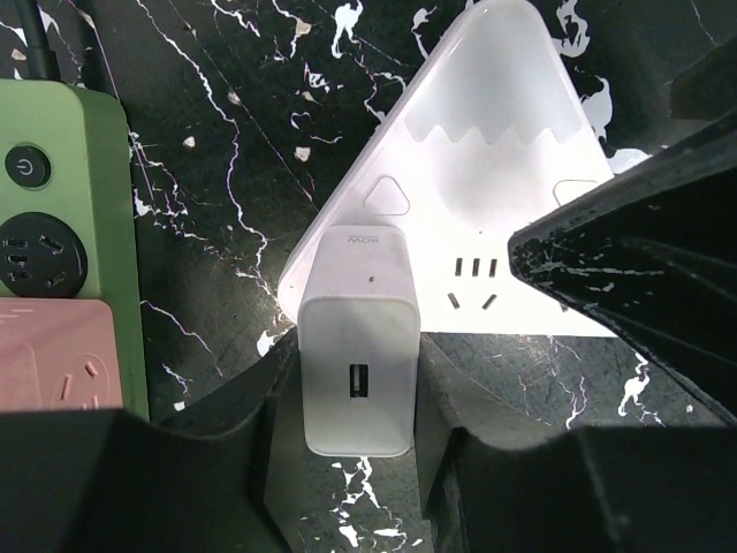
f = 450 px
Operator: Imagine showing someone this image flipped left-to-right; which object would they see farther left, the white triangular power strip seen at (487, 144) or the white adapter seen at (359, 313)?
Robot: The white triangular power strip.
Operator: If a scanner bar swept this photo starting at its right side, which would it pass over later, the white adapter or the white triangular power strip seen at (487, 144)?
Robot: The white adapter.
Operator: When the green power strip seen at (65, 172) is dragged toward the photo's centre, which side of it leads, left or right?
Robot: Right.
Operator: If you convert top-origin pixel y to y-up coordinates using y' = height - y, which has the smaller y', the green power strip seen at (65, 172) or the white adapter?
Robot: The white adapter.
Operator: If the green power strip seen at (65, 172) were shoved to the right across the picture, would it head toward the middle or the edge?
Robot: The middle.
